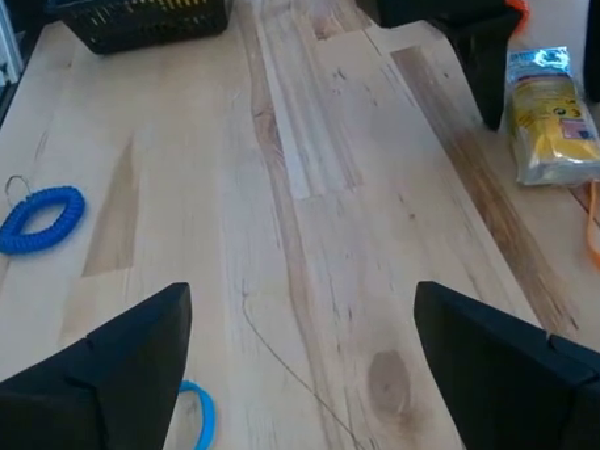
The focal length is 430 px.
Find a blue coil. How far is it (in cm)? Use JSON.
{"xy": [16, 243], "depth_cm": 25.5}
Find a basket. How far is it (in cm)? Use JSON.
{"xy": [121, 20], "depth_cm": 35.3}
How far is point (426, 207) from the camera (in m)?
0.217
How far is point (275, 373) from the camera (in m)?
0.184
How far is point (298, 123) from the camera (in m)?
0.277
